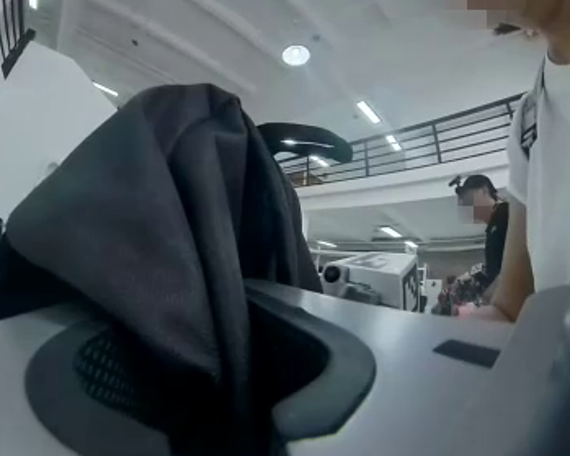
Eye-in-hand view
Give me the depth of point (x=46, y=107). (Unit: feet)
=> 6.7 feet
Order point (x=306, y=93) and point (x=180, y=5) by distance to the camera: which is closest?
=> point (x=180, y=5)
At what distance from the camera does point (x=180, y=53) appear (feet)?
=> 15.9 feet
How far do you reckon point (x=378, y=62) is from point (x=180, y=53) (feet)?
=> 16.3 feet
